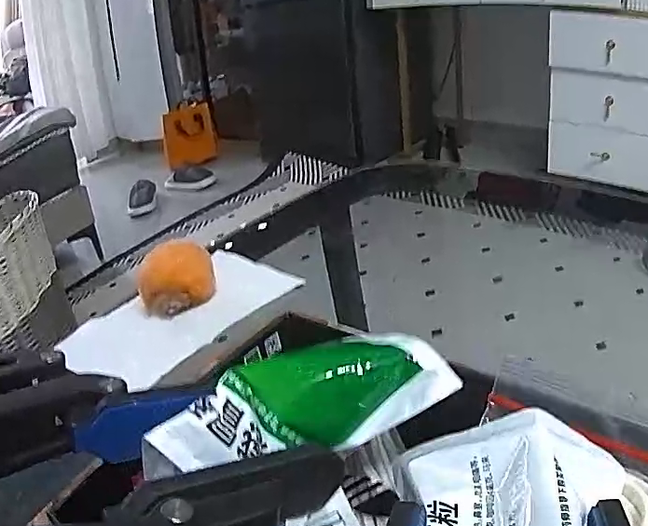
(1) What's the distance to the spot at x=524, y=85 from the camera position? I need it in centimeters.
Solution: The depth is 190.9 centimeters.
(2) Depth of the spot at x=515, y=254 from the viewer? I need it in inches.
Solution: About 16.0 inches.
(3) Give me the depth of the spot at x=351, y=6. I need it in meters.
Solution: It's roughly 1.756 meters from the lens.
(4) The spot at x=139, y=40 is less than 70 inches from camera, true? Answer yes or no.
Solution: No.
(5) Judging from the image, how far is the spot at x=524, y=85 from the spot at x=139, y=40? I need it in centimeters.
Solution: roughly 206.0 centimeters
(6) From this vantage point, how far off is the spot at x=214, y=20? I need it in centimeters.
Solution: It's about 242.7 centimeters away.
